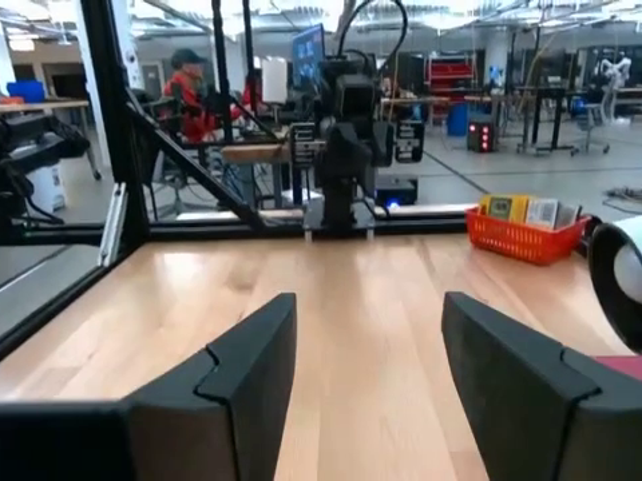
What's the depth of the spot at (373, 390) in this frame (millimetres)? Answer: Roughly 375 mm.
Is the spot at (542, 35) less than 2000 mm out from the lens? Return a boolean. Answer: False
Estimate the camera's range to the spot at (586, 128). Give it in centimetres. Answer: I'd say 552.4 cm.
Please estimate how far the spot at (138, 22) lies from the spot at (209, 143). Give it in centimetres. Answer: Best guess: 337.6 cm.
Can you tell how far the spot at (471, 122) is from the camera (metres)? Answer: I'd say 5.779 m.
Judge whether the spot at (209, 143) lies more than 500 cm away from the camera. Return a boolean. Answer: False
